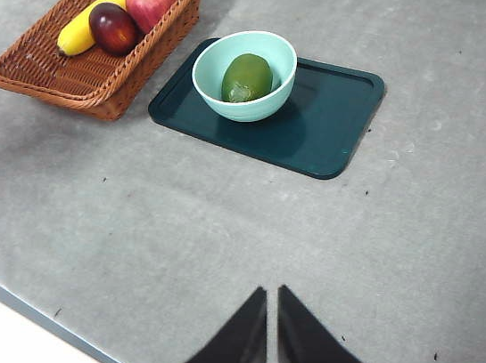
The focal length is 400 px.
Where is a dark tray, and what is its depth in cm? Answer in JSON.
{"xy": [325, 125], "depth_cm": 47.3}
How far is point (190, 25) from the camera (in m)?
0.601
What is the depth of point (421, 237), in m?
0.388
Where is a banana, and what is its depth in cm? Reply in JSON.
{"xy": [84, 25], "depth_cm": 55.8}
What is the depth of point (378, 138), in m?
0.458
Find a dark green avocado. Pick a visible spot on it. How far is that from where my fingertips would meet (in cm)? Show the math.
Where the fingertips would meet: pixel (273, 299), depth ≈ 12.3 cm
Dark green avocado: pixel (246, 77), depth ≈ 46.1 cm
Ahead = object depth − fingertip depth = 46.1 − 12.3 = 33.8 cm
Right of the fingertips ≈ -2.8 cm
Down from the fingertips ≈ -17.4 cm
Distance = √(ahead² + right² + down²) = √(33.8² + (-2.8)² + (-17.4)²) = 38.1 cm
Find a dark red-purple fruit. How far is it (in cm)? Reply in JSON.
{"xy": [114, 28], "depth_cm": 53.3}
